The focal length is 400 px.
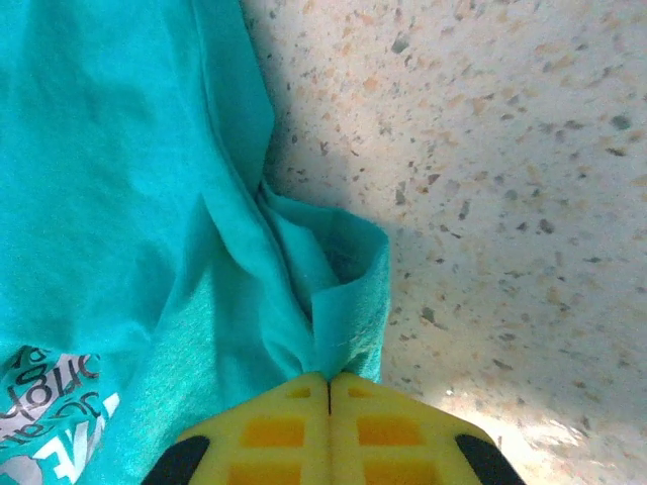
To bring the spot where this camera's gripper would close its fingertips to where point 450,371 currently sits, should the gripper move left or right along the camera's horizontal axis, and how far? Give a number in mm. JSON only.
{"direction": "right", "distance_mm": 31}

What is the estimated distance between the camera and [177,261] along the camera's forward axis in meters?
0.136

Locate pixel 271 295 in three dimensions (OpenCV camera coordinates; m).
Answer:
(-0.015, 0.014, 0.112)

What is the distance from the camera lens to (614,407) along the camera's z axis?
0.086 meters

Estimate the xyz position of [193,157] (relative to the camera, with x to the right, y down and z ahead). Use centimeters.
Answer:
(-4.2, -2.8, 12.6)

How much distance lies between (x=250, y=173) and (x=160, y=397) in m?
0.071

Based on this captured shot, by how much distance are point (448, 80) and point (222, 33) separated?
0.209 feet

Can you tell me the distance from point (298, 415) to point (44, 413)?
0.177 meters

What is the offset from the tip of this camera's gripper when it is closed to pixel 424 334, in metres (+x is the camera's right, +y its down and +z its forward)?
(0.025, -0.011, 0.011)

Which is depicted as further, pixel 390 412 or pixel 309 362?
pixel 309 362

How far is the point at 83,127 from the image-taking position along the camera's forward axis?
0.142m

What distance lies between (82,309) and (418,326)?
125 millimetres

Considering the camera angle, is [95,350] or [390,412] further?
[95,350]

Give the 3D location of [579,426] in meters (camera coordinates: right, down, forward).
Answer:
(0.059, 0.042, 0.090)

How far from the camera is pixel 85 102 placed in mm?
141

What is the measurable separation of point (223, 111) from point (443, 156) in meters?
0.061

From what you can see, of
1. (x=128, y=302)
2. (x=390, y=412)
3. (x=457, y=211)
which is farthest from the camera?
(x=128, y=302)

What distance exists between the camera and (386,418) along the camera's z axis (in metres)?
0.071

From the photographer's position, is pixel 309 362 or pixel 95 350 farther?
pixel 95 350

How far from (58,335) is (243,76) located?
12.0cm

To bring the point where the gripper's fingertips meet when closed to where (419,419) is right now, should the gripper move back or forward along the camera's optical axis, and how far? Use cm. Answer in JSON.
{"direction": "back", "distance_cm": 2.4}

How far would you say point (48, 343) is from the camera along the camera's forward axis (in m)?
0.149

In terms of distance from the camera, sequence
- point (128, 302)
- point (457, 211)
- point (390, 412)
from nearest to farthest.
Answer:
1. point (390, 412)
2. point (457, 211)
3. point (128, 302)

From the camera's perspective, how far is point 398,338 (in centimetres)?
10.8

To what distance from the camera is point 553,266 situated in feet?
0.288

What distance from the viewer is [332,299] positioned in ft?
0.308

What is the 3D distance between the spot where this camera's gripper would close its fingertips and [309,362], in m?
0.014
